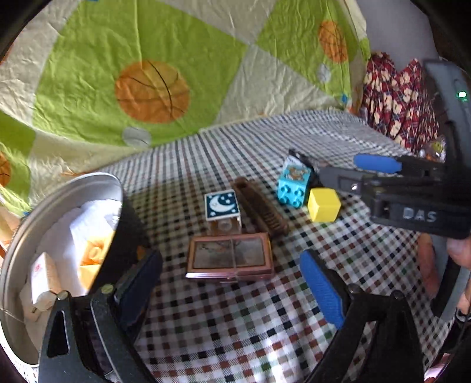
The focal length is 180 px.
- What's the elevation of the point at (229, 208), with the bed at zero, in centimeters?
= 3.0
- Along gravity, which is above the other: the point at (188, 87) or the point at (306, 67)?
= point at (306, 67)
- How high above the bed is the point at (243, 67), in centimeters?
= 15.0
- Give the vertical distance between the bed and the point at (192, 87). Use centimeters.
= 11.9
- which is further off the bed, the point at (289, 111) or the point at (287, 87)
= point at (287, 87)
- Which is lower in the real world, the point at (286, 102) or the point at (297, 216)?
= point at (297, 216)
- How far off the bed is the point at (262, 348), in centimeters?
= 0.0
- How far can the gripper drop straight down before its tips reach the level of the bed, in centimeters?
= 3.4
